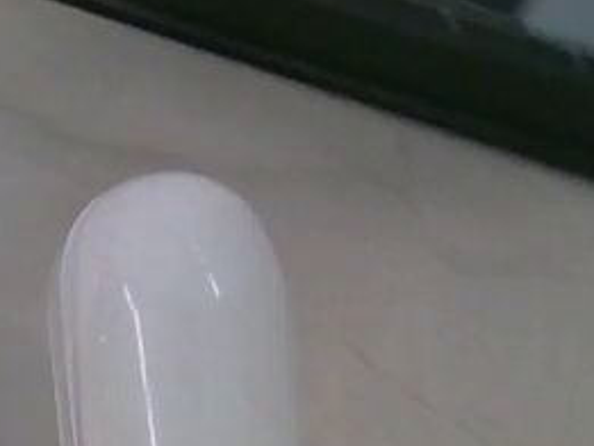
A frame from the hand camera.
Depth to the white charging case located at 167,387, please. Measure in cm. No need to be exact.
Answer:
The depth is 8 cm.
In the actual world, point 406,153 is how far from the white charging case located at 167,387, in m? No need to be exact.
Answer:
The distance is about 0.25 m.
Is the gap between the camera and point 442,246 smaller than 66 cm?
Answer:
Yes
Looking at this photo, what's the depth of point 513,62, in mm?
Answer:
286 mm or so.
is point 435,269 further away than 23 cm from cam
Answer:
Yes
